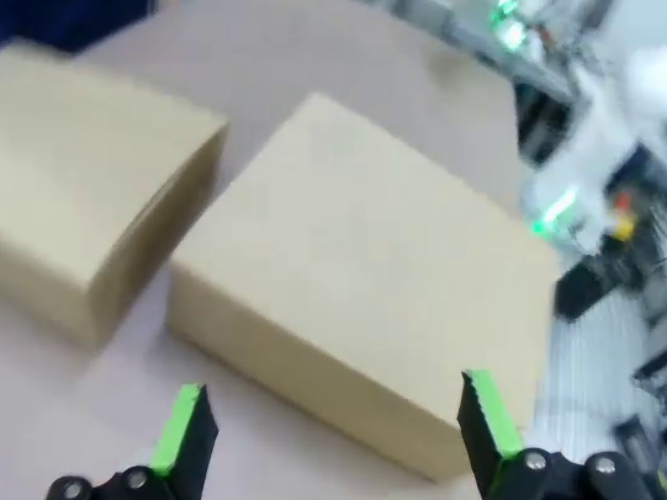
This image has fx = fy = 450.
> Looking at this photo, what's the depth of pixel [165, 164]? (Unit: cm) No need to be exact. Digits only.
28
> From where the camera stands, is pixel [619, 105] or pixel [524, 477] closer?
pixel [524, 477]
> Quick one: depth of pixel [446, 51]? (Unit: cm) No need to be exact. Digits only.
84
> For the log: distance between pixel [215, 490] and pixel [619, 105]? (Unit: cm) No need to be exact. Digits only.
80
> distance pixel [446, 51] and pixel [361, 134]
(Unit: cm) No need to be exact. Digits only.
60
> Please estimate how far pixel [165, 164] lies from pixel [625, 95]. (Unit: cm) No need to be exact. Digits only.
72
